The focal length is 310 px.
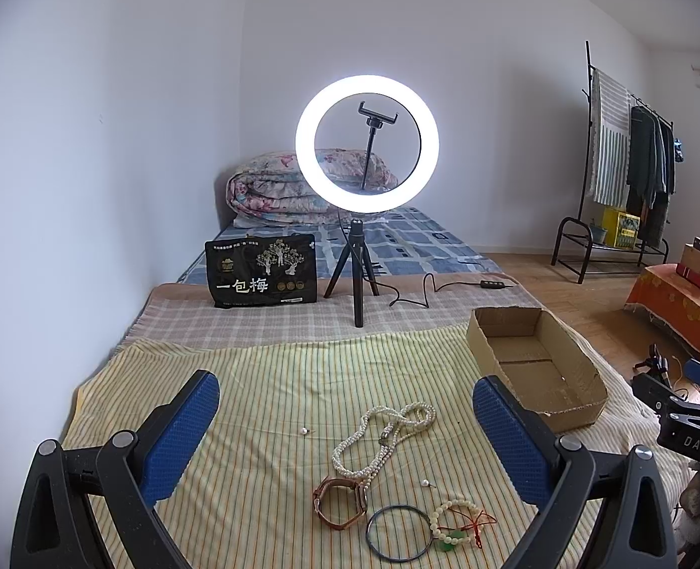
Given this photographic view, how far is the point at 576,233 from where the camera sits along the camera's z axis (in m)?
1.790

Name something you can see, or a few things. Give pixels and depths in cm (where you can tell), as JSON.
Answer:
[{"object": "black printed bag", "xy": [261, 269], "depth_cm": 61.9}, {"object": "brown watch", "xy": [340, 503], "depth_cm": 26.7}, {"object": "folded quilt", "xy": [286, 187], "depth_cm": 122.1}, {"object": "dark bangle", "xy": [398, 533]}, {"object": "white pearl necklace", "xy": [382, 437]}, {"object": "tripod", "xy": [367, 142]}]

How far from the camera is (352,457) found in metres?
0.323

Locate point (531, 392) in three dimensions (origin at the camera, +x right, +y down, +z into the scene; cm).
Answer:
(28.2, 16.5, 39.7)

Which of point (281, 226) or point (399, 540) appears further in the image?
point (281, 226)

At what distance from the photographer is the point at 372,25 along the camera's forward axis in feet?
4.255

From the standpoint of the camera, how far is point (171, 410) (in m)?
0.077

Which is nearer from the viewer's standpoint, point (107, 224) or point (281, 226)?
point (107, 224)

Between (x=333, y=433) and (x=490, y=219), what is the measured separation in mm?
1939

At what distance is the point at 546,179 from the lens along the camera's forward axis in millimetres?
1801

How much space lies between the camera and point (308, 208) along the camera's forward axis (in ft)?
4.183

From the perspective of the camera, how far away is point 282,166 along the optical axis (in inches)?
45.97

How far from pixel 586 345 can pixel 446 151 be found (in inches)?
59.60

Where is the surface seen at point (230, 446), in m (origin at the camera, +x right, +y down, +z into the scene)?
(-0.144, 0.197, 0.319)

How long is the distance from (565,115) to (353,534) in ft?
8.349

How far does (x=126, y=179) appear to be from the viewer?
501 mm

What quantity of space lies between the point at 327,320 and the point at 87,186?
52.8 centimetres
